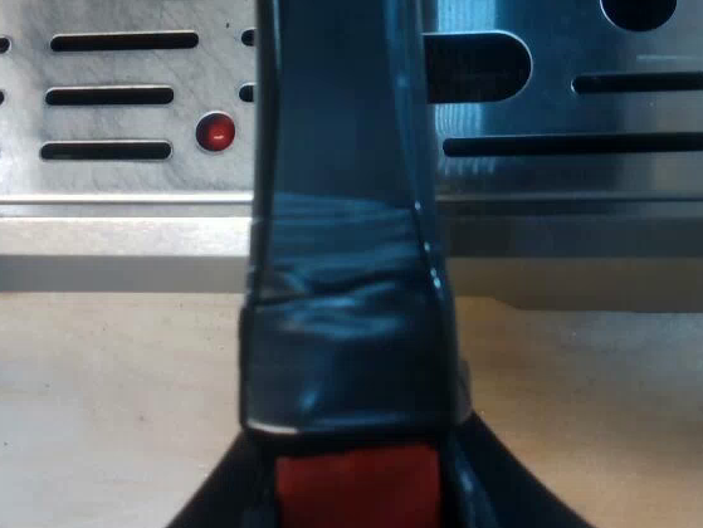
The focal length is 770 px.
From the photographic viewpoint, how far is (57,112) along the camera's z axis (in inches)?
8.42

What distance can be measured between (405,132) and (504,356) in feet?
0.53

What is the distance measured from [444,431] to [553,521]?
0.02m

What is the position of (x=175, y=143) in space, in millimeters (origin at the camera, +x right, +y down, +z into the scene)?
(-48, -32, 209)

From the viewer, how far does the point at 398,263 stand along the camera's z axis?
3.55 inches

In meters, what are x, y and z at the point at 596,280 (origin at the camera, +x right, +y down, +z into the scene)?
(0.067, 0.005, 0.211)

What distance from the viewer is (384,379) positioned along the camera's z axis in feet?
0.29

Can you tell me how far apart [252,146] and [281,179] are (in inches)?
4.60

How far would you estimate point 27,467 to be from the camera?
0.26 m

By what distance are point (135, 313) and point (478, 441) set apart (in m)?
0.19

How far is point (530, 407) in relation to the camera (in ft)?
0.79

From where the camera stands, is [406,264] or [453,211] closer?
[406,264]

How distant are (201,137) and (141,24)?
0.124 ft

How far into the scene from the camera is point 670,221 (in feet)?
0.63

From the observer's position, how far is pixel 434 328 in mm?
89

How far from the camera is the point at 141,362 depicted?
10.11 inches

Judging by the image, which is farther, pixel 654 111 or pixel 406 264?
pixel 654 111

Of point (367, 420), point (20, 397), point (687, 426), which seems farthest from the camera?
point (20, 397)

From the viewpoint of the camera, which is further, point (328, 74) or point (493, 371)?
point (493, 371)

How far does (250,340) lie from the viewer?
3.52 inches

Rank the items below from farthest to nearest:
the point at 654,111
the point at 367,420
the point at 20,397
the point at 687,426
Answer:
the point at 20,397 → the point at 687,426 → the point at 654,111 → the point at 367,420

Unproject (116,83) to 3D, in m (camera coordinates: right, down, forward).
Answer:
(-0.065, -0.050, 0.214)

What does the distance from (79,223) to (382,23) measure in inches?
5.41
